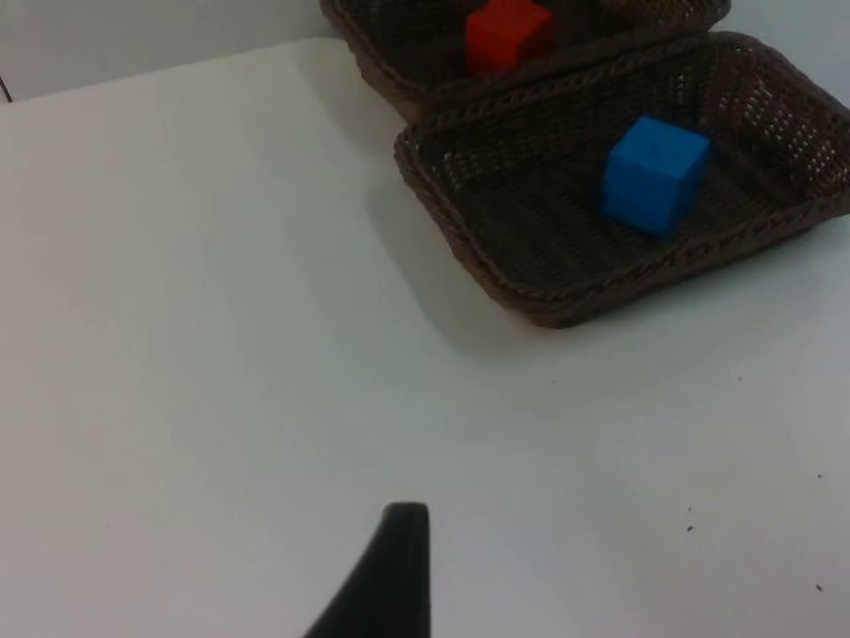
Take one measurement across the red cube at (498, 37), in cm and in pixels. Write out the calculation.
Actual size ~ 6.8 cm
Endpoints: (466, 37), (553, 37)
Size in the image = 553 - 466 = 87 px
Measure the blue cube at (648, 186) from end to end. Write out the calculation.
Actual size ~ 6.9 cm
Endpoints: (635, 226), (670, 125)
Size in the image = sqrt((670 - 635)**2 + (226 - 125)**2) = 107 px
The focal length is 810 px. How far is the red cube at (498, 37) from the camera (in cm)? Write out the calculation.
Depth = focal length * actual size / size in the image = 810 * 6.8 / 87 = 63.3 cm
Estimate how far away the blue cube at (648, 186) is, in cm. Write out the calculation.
Depth = focal length * actual size / size in the image = 810 * 6.9 / 107 = 52.2 cm
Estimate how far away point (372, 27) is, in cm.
69.0
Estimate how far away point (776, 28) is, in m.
0.741
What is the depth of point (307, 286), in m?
0.549
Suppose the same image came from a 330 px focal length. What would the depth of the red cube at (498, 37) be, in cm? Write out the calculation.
Depth = focal length * actual size / size in the image = 330 * 6.8 / 87 = 25.8 cm
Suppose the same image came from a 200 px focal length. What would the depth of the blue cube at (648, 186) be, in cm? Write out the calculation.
Depth = focal length * actual size / size in the image = 200 * 6.9 / 107 = 12.9 cm
